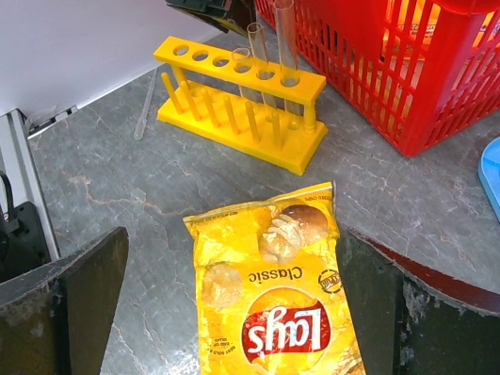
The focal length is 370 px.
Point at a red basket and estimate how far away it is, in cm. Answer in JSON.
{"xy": [420, 87], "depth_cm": 32.8}
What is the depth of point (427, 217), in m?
0.397
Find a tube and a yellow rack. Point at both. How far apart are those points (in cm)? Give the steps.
Tube: pixel (284, 3), depth ≈ 33.7 cm
Yellow rack: pixel (261, 130), depth ≈ 48.2 cm
Offset across the image ≈ 9.4 cm
Depth offset = 48.2 - 33.7 = 14.5 cm
Distance = √(offset across the image² + depth offset²) = √(9.4² + 14.5²) = 17.3 cm
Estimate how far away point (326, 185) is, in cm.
42.2
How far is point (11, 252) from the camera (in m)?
0.394
